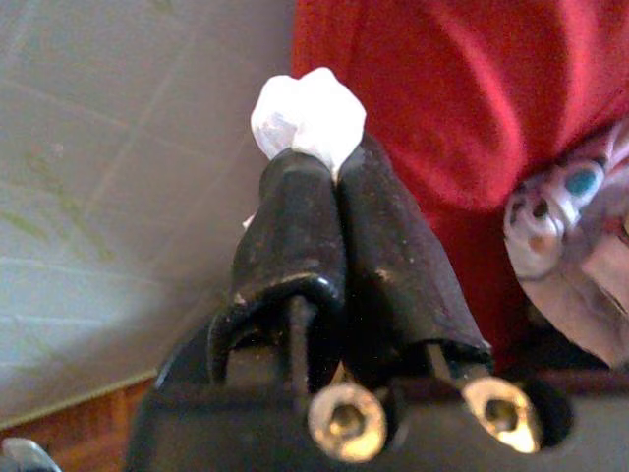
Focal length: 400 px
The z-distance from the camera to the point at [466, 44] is 0.211 meters.
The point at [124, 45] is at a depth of 0.317 meters.
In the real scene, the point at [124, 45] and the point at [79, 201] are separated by 0.166 meters, point to point.
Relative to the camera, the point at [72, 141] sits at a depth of 0.355 meters.
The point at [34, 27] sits 0.289 meters from the camera.
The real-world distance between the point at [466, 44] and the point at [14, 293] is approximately 0.514 meters.
